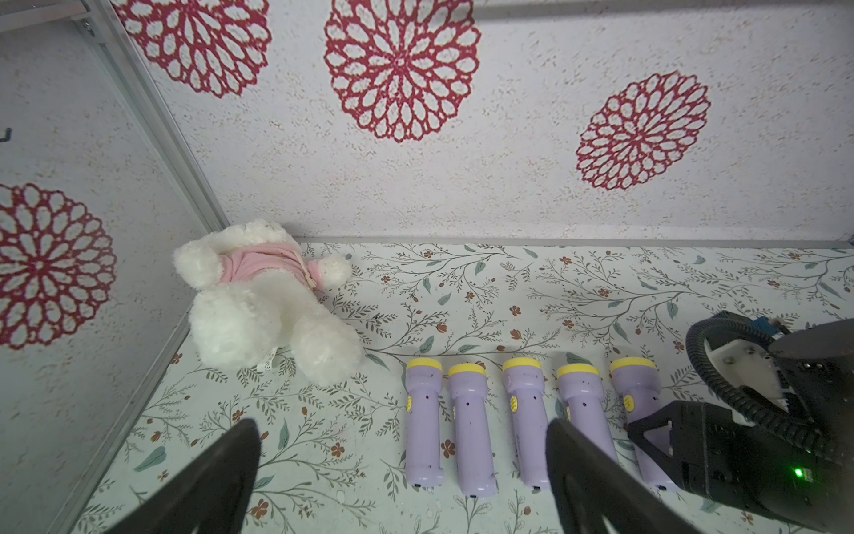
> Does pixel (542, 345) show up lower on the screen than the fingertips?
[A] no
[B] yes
[A] no
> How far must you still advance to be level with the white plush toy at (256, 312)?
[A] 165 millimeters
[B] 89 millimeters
[A] 165 millimeters
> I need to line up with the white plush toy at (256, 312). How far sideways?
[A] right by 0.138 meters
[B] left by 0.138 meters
[B] left by 0.138 meters
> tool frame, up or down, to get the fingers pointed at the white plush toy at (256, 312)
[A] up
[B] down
[B] down
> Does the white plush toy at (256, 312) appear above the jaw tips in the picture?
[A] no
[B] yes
[B] yes
